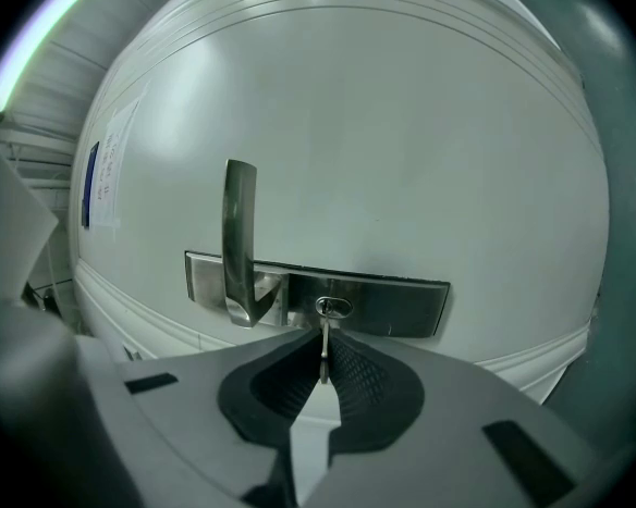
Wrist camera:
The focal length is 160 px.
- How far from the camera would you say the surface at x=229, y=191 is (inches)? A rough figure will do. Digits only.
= 4
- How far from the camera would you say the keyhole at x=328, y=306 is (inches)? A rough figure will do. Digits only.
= 7
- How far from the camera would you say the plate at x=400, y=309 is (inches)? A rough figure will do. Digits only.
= 6
